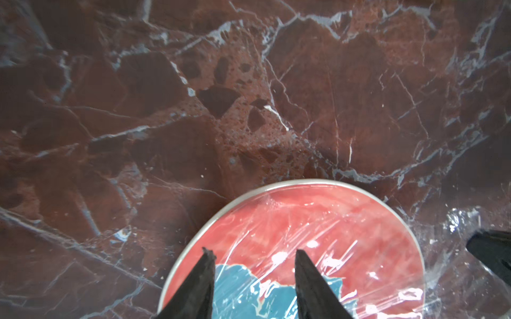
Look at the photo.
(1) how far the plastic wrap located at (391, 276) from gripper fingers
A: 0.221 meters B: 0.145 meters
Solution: B: 0.145 meters
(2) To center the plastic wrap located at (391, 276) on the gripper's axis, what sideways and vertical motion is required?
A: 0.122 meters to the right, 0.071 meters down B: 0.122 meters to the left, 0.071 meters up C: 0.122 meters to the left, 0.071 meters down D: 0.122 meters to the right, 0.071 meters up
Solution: A: 0.122 meters to the right, 0.071 meters down
